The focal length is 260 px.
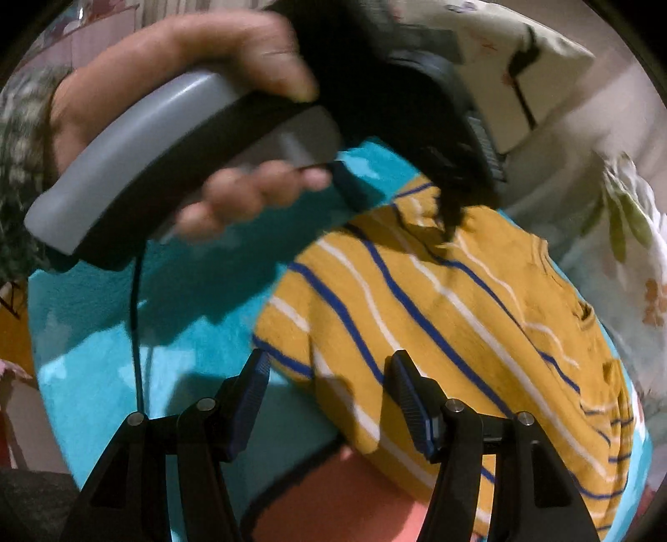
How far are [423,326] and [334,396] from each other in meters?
0.059

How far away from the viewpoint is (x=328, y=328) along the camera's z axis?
4.47 inches

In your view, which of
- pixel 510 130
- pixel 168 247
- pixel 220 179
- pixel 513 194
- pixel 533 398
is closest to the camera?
pixel 220 179

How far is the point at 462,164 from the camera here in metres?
0.093

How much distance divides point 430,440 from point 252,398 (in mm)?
64

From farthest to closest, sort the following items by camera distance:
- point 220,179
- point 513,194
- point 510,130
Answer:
point 513,194
point 510,130
point 220,179

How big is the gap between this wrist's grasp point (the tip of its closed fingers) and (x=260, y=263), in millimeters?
79

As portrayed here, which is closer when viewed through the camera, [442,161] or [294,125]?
[294,125]

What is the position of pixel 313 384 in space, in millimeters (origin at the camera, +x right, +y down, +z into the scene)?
(-7, 46, 114)

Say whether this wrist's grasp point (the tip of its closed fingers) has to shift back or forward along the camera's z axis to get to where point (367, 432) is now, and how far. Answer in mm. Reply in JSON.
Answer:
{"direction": "back", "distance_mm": 32}

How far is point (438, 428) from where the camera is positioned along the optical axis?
2.58 inches

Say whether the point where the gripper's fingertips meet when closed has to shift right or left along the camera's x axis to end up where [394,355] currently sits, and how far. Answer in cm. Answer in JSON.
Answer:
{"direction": "right", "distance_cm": 2.8}

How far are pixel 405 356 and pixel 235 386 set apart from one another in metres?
0.070

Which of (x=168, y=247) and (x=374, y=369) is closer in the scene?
(x=374, y=369)

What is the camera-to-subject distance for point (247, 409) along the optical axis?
3.16 inches

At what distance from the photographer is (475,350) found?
0.377 feet

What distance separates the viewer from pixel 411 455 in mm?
93

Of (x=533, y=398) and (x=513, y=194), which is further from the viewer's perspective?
(x=513, y=194)

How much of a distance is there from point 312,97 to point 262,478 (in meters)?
0.160

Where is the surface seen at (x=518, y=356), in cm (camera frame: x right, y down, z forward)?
(9.7, 3.5, 10.2)

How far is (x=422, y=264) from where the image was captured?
136mm

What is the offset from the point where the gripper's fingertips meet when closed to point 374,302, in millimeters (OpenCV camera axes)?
(22, -29, 0)

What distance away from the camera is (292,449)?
10.9 cm

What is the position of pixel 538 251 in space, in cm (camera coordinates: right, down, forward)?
(23.7, -4.0, 21.7)

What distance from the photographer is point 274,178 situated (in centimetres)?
7.7

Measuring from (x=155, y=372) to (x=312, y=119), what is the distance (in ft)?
0.480

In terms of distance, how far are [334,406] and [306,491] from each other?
0.051 meters
